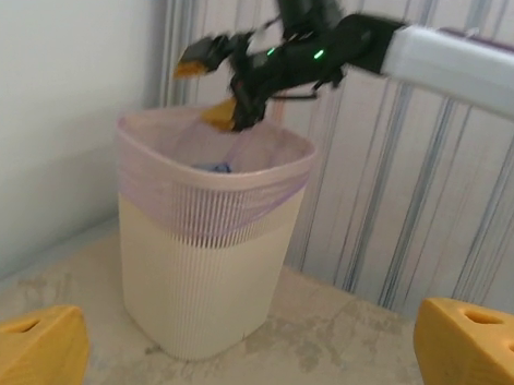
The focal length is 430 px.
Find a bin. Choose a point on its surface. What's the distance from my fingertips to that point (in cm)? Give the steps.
Where the fingertips would meet: pixel (246, 319), depth ~ 9.4 cm
Bin: pixel (200, 276), depth ~ 52.3 cm
Forward = object depth - fingertip depth = 52.3 - 9.4 = 42.9 cm
Right of the fingertips ~ -5.4 cm
Down from the fingertips ~ 10.4 cm
Straight-line distance = sqrt(forward**2 + right**2 + down**2) = sqrt(42.9**2 + (-5.4)**2 + 10.4**2) = 44.5 cm
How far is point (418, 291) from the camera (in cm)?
79.8
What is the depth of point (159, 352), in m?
0.602
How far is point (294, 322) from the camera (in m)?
0.698
